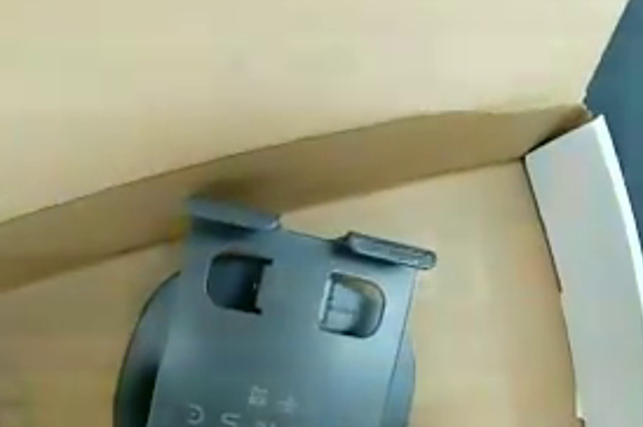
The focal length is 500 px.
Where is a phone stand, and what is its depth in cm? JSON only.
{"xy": [268, 416], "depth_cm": 11.5}
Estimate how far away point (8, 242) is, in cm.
10.5
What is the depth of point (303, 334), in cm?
11.6
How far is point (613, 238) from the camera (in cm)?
10.8
